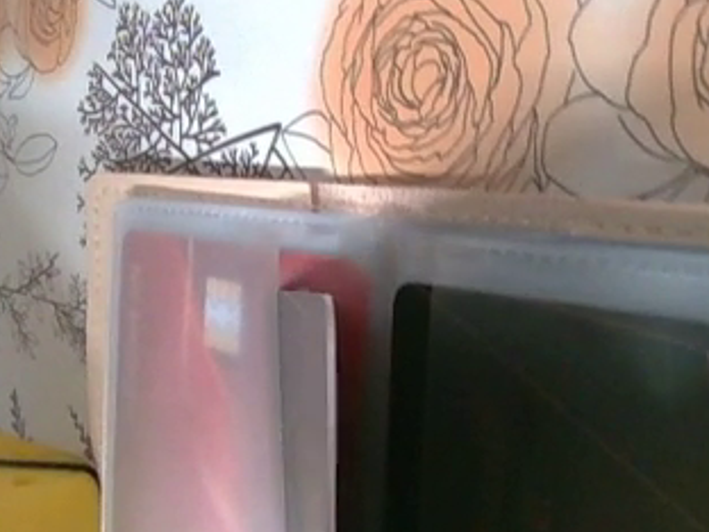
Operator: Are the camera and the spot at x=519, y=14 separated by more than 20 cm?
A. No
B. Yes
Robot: A
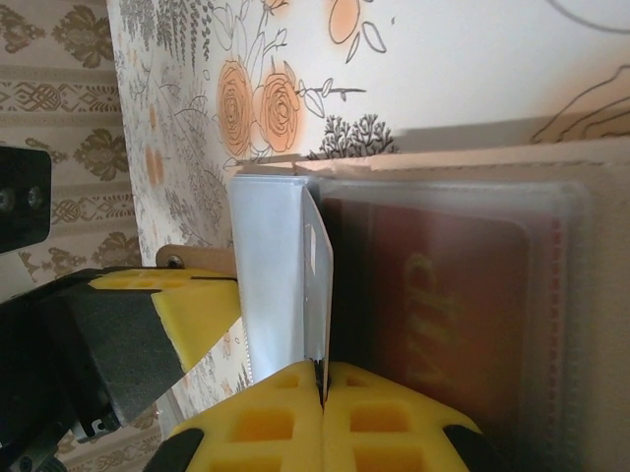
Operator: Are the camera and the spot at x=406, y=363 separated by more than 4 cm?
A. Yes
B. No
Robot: A
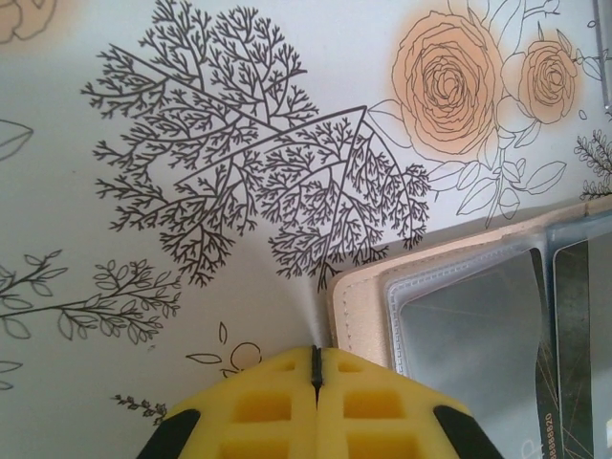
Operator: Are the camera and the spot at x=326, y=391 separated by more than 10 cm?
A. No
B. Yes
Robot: A
